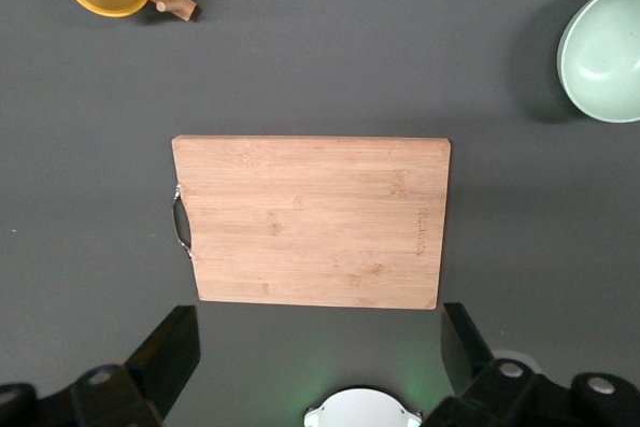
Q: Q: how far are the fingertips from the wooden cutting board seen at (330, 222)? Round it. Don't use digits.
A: Thirty-six centimetres
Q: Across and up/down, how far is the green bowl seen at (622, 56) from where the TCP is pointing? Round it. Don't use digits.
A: Right by thirty centimetres and up by sixteen centimetres
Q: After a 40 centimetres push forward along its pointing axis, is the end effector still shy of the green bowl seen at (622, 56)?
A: Nope
